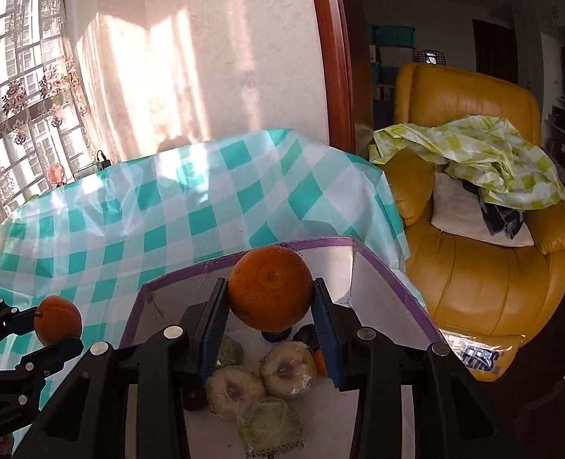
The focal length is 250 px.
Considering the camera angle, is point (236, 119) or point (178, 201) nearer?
point (178, 201)

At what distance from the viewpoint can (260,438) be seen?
16.3 cm

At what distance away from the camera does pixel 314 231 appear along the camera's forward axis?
0.35 metres

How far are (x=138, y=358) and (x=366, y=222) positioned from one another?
10.29 inches

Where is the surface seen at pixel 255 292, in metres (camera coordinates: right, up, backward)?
(-0.011, -0.026, -0.102)

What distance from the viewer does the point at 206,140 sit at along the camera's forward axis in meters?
0.94

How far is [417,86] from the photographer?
0.94 m

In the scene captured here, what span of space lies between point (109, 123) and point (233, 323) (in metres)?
1.06

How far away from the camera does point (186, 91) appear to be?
0.83 m

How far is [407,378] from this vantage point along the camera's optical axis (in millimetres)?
64

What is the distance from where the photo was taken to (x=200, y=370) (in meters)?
0.07

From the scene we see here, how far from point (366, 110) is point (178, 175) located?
586 mm

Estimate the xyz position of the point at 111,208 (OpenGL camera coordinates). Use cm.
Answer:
(-40.3, 4.9, -49.8)

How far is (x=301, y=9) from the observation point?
1.528ft

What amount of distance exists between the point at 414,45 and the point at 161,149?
3.77 m

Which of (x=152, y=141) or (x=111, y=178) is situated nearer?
(x=111, y=178)

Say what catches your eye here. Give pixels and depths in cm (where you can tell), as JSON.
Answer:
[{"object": "green checked sheet", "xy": [473, 148], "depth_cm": 68.5}, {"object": "curtained window", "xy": [15, 116]}, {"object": "yellow leather armchair", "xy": [486, 279]}]

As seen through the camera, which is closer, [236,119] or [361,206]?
[361,206]
